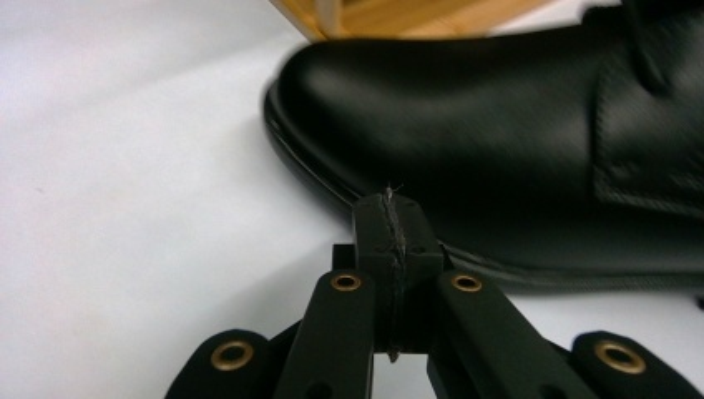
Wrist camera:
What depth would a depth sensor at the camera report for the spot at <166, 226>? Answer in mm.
about 175 millimeters
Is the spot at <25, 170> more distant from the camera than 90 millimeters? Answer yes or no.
yes
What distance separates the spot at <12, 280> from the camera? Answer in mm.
about 161 millimeters
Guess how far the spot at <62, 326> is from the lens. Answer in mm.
about 151 millimeters
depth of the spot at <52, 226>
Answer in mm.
about 173 millimeters
